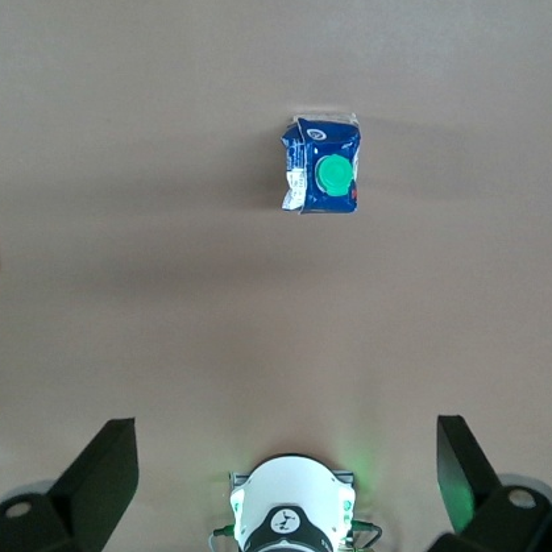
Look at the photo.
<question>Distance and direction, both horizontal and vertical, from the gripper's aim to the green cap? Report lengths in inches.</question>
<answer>1.0 in right, 3.4 in up.</answer>
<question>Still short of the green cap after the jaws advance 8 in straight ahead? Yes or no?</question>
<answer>Yes.</answer>
